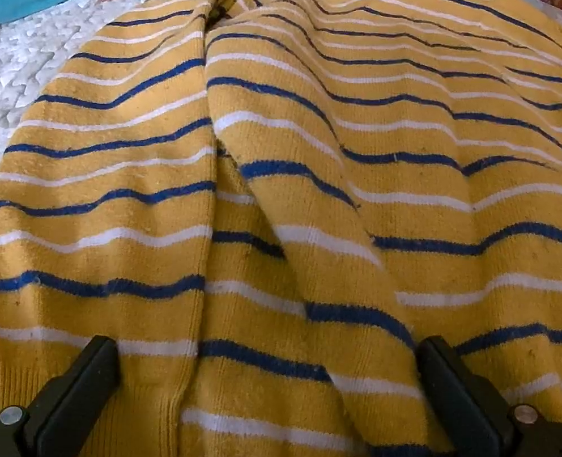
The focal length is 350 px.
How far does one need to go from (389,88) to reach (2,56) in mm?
347

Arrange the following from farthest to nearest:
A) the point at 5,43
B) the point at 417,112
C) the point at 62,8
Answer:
the point at 62,8 > the point at 5,43 > the point at 417,112

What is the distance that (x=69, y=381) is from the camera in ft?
0.240

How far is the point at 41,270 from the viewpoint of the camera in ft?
0.349

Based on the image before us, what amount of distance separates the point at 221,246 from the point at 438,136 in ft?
0.357

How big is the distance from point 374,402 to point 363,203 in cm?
7.2

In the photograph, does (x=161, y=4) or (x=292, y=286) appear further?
(x=161, y=4)

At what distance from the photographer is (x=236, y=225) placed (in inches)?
4.75

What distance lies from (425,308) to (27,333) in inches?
5.45

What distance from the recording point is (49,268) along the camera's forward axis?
108 millimetres

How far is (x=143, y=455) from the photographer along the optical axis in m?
0.081

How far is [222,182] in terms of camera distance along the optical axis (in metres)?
0.130

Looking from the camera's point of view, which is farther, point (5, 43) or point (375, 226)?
point (5, 43)

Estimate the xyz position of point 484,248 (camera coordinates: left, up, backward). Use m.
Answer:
(-0.075, -0.007, -0.113)

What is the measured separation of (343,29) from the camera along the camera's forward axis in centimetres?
21.8

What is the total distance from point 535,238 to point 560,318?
31 millimetres

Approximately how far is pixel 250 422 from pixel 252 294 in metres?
0.040

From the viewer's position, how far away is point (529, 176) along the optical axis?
4.81 inches

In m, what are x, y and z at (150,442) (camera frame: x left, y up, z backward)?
(0.037, -0.062, -0.083)

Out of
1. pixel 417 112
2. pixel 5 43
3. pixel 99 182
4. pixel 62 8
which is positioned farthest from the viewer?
pixel 62 8

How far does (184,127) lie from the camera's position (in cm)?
15.1

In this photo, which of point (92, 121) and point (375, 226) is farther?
point (92, 121)

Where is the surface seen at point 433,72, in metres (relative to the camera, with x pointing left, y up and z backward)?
(-0.091, 0.093, -0.180)
